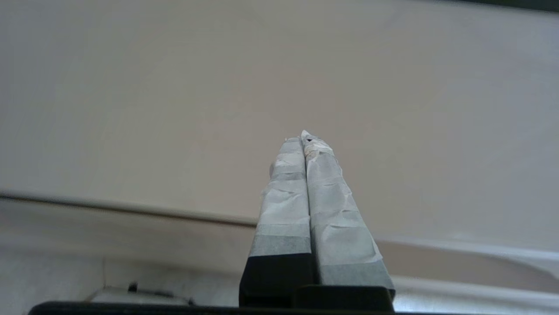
(1) The spot at pixel (250, 207) vs the spot at pixel (227, 103): is the first one nearer the camera?
Solution: Yes
(2) What's the camera depth reading for the spot at pixel (266, 117)? Report lengths in centimetres. Answer in a sentence.
Solution: The image puts the spot at pixel (266, 117) at a depth of 24.3 cm.
(3) What's the distance to the spot at pixel (498, 146) from the camera position? Report lengths in centimetres. Answer in a sentence.
Solution: In this image, the depth of the spot at pixel (498, 146) is roughly 24.1 cm.
(4) I wonder if the spot at pixel (131, 62) is further away from the camera than the spot at pixel (524, 239).
Solution: Yes
(5) camera to the spot at pixel (63, 189) distance pls
Report lengths in centimetres. Answer in a sentence.
Solution: The spot at pixel (63, 189) sits 21.4 cm from the camera.
